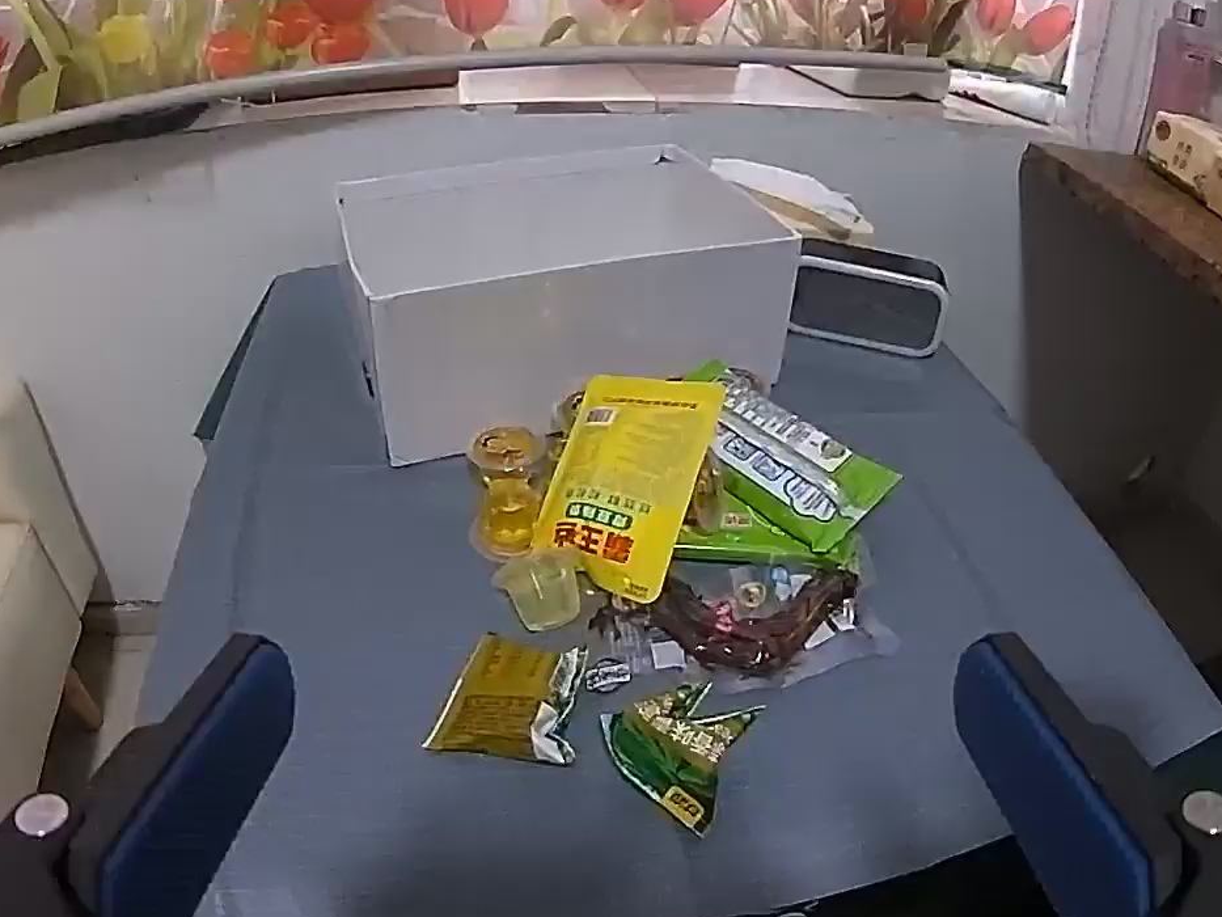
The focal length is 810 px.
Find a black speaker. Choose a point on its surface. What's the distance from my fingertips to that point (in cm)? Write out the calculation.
Where the fingertips would meet: pixel (627, 615), depth: about 13.1 cm
Black speaker: pixel (869, 300), depth: about 62.0 cm
Forward = object depth - fingertip depth = 62.0 - 13.1 = 48.9 cm
Right of the fingertips: about 19.2 cm
Down from the fingertips: about -11.9 cm
Total distance = sqrt(forward^2 + right^2 + down^2) = sqrt(48.9^2 + 19.2^2 + (-11.9)^2) = 53.9 cm
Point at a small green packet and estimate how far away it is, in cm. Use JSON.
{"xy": [685, 746], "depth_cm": 30.9}
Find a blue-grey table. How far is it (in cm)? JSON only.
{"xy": [384, 811], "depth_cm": 30.6}
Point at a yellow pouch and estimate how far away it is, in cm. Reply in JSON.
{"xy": [626, 497], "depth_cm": 41.8}
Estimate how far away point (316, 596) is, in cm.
40.1
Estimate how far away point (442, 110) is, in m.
0.73
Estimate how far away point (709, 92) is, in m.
0.81
